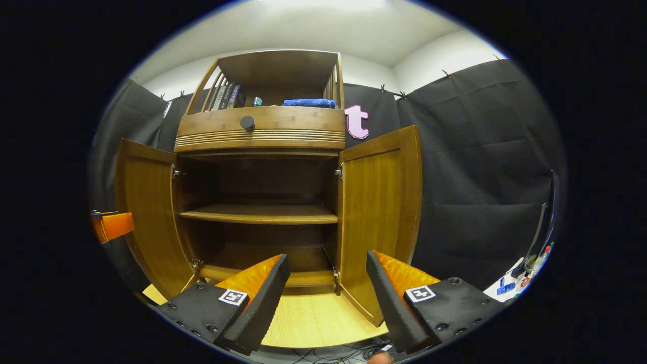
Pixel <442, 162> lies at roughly 31 centimetres from the camera.
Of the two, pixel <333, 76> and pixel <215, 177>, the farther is pixel <215, 177>.
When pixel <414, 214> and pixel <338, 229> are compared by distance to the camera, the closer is pixel <414, 214>.
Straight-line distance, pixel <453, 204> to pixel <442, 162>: 12 centimetres.
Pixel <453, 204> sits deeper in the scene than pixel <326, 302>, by 12 centimetres.
